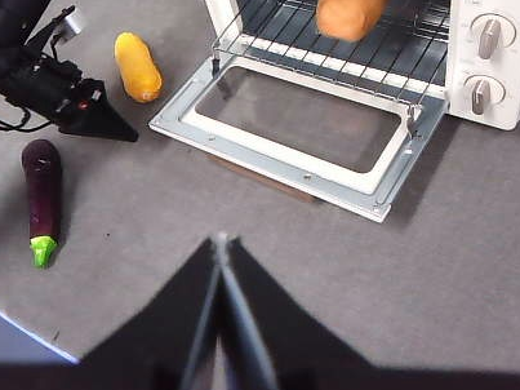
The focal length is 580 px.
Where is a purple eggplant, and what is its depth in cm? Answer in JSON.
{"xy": [43, 185], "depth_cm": 67.3}
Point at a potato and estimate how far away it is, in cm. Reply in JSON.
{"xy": [352, 5], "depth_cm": 58.7}
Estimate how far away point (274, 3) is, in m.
0.739
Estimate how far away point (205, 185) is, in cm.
66.5
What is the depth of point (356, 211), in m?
0.551
